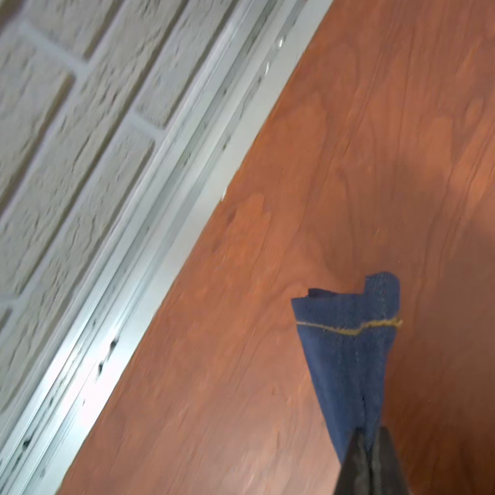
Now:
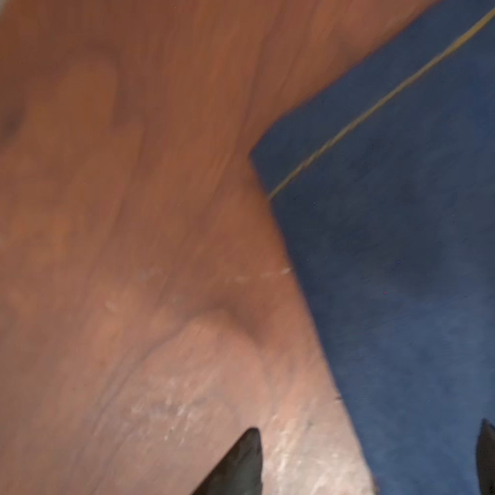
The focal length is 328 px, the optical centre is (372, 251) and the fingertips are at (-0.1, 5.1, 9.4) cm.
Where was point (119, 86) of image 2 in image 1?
[264, 200]
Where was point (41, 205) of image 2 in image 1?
[237, 244]
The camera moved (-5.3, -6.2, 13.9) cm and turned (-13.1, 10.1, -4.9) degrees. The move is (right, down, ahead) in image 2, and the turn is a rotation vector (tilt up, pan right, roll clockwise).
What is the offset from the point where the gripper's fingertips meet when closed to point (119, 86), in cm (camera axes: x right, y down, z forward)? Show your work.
Match in image 1: (264, 200)
Lens distortion: small
Corrected for the turn = (264, 200) rotated by (13.1, -10.1, 4.9) degrees = (193, 97)
Parallax in x = 193 - 119 = 74 px
Pixels from centre = 193 - 372 = -179 px
Depth = (focal length · move right - pixels from centre · move ahead) / parallax = (328 · (-5.3) - (-179) · 13.9) / 74 = (-1738.4 - (-2488.1)) / 74 = 749.7 / 74 = 10.1 cm
Right of the camera ≈ -7.8 cm
Down from the camera ≈ -4.8 cm
From the fingertips = (right, down, depth) - fingertips = (-7.8, -4.8, 10.1) - (-0.1, 5.1, 9.4) = (-7.7, -9.9, 0.7) cm
Between the fingers? no
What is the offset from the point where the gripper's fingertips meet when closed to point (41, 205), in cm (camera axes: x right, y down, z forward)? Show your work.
Match in image 1: (237, 244)
Lens distortion: small
Corrected for the turn = (237, 244) rotated by (13.1, -10.1, 4.9) degrees = (161, 147)
Parallax in x = 161 - 41 = 120 px
Pixels from centre = 161 - 372 = -211 px
Depth = (focal length · move right - pixels from centre · move ahead) / parallax = (328 · (-5.3) - (-211) · 13.9) / 120 = (-1738.4 - (-2932.9)) / 120 = 1194.5 / 120 = 10.0 cm
Right of the camera = (x - centre x) · depth / focal length = (41 - 372) · 10.0 / 328 = -10.1 cm
Down from the camera = (y - centre y) · depth / focal length = (205 - 251) · 10.0 / 328 = -1.4 cm
From the fingertips = (right, down, depth) - fingertips = (-10.1, -1.4, 10.0) - (-0.1, 5.1, 9.4) = (-10.0, -6.5, 0.6) cm
Between the fingers? no
